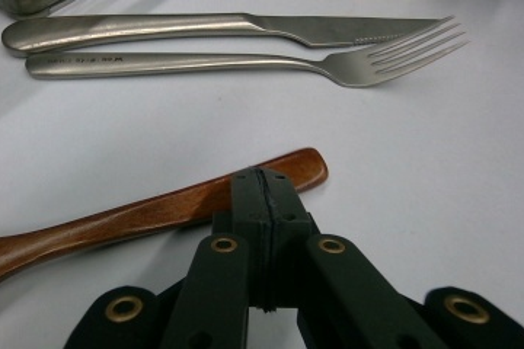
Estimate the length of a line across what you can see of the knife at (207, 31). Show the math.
Real size ≈ 22.3 cm
Endpoints: (2, 37), (427, 25)
Size in the image = √((427 − 2)² + (37 − 25)²) = 425 px
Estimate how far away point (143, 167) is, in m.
0.116
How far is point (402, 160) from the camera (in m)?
0.136
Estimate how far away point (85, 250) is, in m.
0.099
